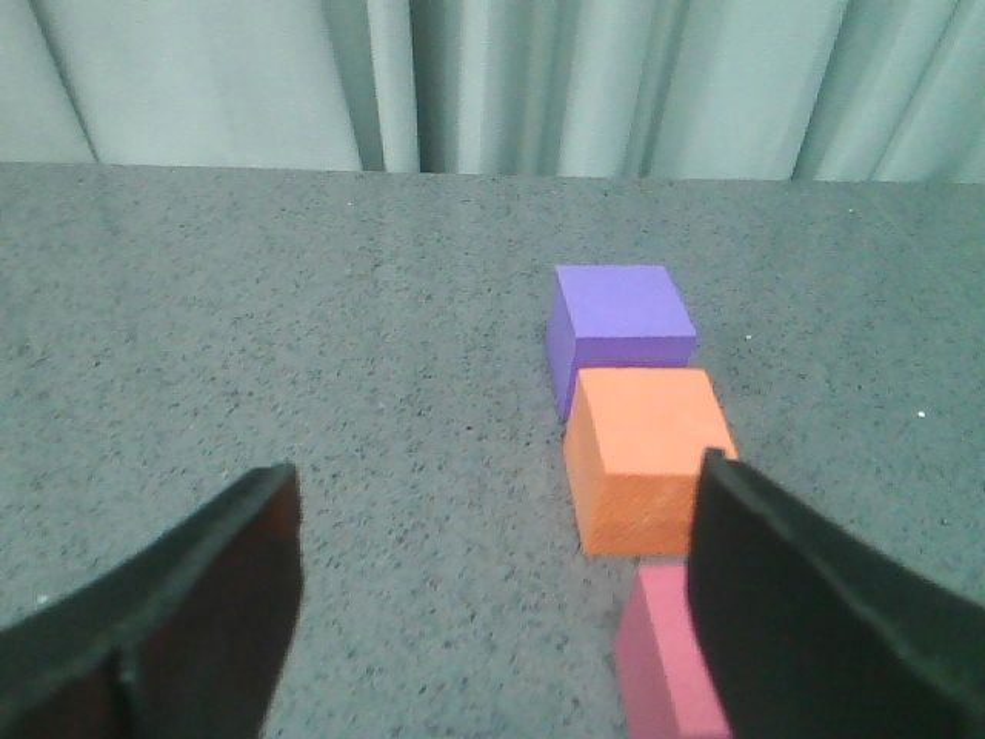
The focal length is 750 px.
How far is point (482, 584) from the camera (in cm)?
32.5
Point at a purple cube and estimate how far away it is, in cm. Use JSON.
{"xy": [621, 324], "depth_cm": 37.2}
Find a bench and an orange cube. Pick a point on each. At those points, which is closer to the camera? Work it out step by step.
Bench: pixel (308, 339), depth ≈ 43.8 cm
Orange cube: pixel (645, 462), depth ≈ 30.5 cm
Depths: 30.5 < 43.8
Answer: orange cube
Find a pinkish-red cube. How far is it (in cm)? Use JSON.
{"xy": [670, 661], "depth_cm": 24.2}
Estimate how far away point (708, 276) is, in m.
0.510
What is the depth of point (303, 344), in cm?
43.5
